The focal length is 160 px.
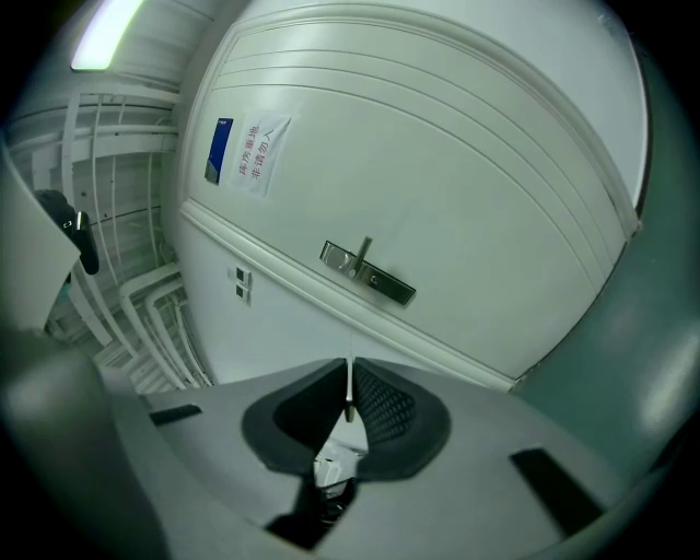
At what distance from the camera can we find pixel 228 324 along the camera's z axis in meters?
0.923

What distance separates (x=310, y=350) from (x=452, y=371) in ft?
2.128

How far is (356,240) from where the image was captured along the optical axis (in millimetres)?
485

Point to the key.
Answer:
(348, 393)

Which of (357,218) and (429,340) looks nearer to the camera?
(357,218)

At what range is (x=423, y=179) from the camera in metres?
0.365

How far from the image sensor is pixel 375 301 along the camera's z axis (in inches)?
21.98

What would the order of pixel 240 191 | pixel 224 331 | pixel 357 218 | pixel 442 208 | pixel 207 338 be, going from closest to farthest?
pixel 442 208 → pixel 357 218 → pixel 240 191 → pixel 224 331 → pixel 207 338

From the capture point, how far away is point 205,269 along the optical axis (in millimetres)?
778

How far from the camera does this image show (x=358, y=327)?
596mm

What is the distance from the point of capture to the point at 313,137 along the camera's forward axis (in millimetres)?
383

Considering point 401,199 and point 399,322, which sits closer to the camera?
point 401,199

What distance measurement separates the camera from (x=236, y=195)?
1.732 ft

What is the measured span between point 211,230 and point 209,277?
0.329 meters

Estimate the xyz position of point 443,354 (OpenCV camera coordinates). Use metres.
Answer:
(0.363, 0.298, 0.565)

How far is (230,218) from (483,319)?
105.1cm

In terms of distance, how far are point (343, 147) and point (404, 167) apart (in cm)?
17.1

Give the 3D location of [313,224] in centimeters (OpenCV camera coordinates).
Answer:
(-11.8, -17.1, 50.1)
